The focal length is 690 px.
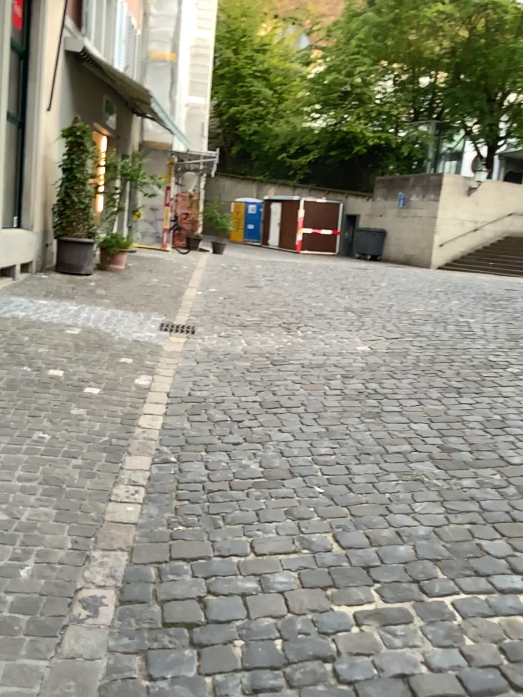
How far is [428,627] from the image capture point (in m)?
2.41

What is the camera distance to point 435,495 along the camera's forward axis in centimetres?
345

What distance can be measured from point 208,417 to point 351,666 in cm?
240

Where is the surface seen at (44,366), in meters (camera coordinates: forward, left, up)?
(5.02, 1.58, -0.13)

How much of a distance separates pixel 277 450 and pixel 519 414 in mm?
1920

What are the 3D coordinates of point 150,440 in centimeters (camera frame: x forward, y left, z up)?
(397, 64, -53)

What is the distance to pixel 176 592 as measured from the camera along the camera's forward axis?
2.57 metres

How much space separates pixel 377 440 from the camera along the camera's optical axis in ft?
13.7

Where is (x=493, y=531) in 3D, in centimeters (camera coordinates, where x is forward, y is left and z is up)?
(310, -105, -83)

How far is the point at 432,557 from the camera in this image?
9.42 feet

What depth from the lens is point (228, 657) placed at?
225 cm

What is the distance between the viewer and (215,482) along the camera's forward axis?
3503 mm

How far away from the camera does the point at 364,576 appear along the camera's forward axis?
8.90 feet

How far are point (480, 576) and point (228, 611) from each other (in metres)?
1.02

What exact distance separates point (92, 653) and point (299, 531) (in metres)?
1.10

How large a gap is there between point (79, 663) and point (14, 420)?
2.08 metres

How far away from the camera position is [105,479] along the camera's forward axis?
3.42 meters
